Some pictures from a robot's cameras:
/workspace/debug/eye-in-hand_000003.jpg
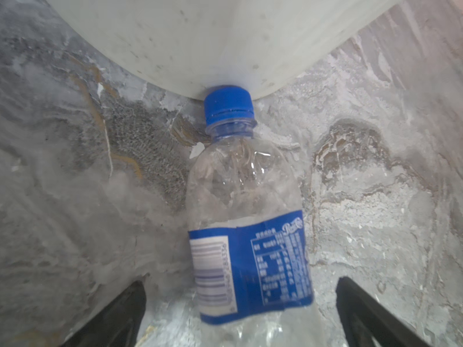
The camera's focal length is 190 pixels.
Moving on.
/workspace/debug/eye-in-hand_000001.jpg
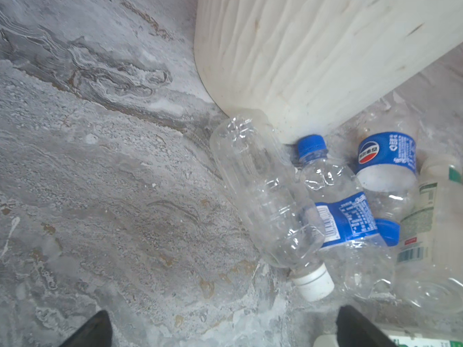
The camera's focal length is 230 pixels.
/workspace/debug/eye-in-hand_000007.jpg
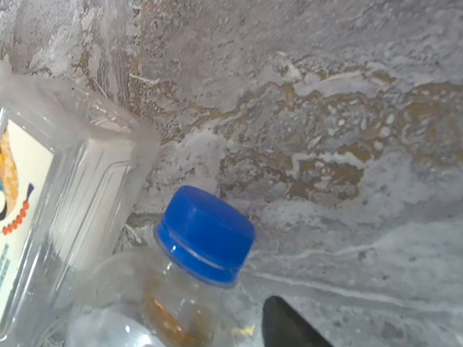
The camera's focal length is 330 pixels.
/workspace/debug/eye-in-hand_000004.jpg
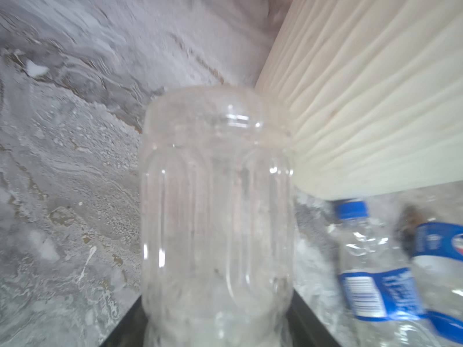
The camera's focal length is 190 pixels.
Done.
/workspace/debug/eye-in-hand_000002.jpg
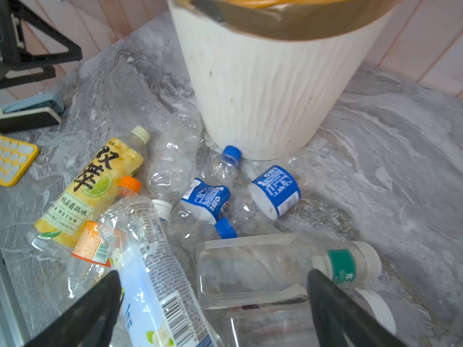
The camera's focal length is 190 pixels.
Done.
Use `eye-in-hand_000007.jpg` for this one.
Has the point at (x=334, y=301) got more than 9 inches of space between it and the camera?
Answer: no
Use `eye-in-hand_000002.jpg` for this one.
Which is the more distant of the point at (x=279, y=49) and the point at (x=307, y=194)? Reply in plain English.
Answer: Between the point at (x=279, y=49) and the point at (x=307, y=194), the more distant from the lens is the point at (x=307, y=194).
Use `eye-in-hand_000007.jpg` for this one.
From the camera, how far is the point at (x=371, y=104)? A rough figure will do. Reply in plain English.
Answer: The range from the camera to the point at (x=371, y=104) is 5 inches.
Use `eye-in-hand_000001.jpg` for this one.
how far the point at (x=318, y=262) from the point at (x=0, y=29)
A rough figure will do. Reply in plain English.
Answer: The estimated distance from the point at (x=0, y=29) to the point at (x=318, y=262) is 14 inches.
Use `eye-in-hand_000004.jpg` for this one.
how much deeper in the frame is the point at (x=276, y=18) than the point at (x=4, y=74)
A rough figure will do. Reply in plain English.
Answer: Along the optical axis, the point at (x=276, y=18) is offset behind the point at (x=4, y=74) by 7 inches.
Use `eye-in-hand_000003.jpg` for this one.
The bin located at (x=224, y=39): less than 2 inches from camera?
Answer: no
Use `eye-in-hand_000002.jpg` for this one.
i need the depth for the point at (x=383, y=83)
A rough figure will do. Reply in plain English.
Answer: The z-distance from the camera to the point at (x=383, y=83) is 16 inches.
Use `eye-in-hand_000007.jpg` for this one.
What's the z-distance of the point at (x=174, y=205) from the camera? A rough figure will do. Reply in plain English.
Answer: The point at (x=174, y=205) appears at a camera distance of 4 inches.
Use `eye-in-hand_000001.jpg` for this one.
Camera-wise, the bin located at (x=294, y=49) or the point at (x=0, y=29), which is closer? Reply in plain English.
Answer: Between the bin located at (x=294, y=49) and the point at (x=0, y=29), the one that comes first in depth is the bin located at (x=294, y=49).
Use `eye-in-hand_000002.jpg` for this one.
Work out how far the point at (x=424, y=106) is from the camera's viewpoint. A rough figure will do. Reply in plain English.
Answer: Along the camera's viewing axis, the point at (x=424, y=106) is 15 inches out.
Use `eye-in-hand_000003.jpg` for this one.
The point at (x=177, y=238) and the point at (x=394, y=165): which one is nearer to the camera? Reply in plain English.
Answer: Of the two, the point at (x=177, y=238) and the point at (x=394, y=165), the one nearest the camera is the point at (x=177, y=238).
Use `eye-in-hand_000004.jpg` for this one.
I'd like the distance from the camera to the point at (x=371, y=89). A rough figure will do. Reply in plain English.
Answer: The picture puts the point at (x=371, y=89) at a depth of 5 inches.
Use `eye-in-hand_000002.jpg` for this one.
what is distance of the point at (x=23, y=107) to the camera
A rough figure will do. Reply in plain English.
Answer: The estimated depth of the point at (x=23, y=107) from the camera is 14 inches.
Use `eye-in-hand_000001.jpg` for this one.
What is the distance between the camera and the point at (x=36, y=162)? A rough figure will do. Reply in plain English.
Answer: Seen from the camera, the point at (x=36, y=162) lies at a depth of 8 inches.
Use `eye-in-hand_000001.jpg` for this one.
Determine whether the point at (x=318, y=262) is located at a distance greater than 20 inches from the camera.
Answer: no
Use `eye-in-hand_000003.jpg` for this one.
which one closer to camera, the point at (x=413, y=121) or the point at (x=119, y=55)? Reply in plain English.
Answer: Measured from the camera, the closer of the point at (x=413, y=121) and the point at (x=119, y=55) is the point at (x=119, y=55).
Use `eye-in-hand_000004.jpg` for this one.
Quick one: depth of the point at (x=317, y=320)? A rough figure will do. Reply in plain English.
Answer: The point at (x=317, y=320) sits 3 inches from the camera.
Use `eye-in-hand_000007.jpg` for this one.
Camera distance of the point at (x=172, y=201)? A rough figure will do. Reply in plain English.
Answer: The point at (x=172, y=201) appears at a camera distance of 5 inches.
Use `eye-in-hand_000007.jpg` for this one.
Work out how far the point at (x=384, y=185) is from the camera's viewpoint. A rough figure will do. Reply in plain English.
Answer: The depth of the point at (x=384, y=185) is 5 inches.
